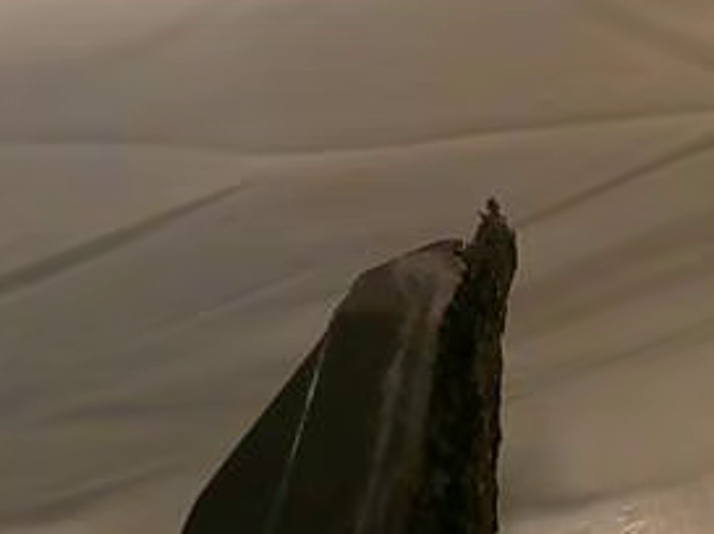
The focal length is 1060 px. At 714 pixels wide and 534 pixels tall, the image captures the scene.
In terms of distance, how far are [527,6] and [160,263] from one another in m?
0.09

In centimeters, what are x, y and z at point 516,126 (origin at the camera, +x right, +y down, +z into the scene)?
(2.9, -2.5, 18.8)

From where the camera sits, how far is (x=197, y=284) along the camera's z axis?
21.6 cm

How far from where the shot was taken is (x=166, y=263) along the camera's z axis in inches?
8.19

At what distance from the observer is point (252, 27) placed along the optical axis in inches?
6.59

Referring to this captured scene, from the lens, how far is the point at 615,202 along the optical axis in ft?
0.70

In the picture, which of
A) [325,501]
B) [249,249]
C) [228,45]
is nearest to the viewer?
[325,501]

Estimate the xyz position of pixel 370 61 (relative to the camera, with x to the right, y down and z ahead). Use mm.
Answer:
(2, -34, 172)

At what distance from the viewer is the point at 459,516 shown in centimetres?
7.4

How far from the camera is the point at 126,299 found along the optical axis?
217mm

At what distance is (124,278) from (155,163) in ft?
0.11

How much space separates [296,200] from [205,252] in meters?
0.02

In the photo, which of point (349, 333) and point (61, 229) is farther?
point (61, 229)

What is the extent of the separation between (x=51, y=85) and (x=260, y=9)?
0.04 meters

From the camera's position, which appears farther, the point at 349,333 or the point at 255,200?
the point at 255,200

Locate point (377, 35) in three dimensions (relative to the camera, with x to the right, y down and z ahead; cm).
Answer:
(0.4, -3.7, 16.9)

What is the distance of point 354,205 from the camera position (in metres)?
0.20

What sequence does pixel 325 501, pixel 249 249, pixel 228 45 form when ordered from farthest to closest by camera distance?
pixel 249 249 → pixel 228 45 → pixel 325 501

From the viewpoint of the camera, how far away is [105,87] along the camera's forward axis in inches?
6.80

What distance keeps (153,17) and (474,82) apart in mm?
53

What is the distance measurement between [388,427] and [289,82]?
0.11 metres

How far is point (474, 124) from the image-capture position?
0.609 feet
